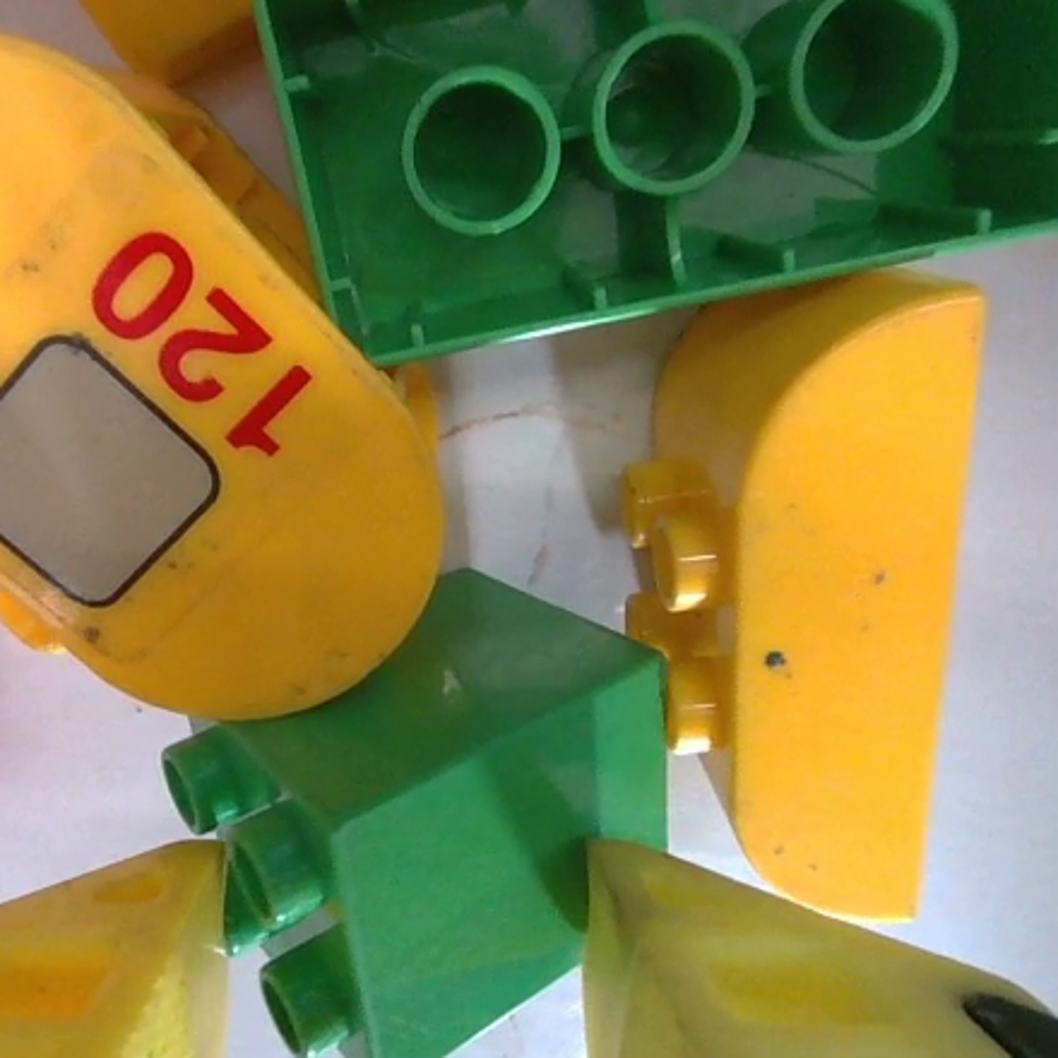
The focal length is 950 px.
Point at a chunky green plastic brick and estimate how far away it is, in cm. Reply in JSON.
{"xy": [412, 818], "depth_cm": 8.1}
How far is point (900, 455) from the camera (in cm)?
7.7
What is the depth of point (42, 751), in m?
0.129
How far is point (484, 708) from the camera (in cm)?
8.7
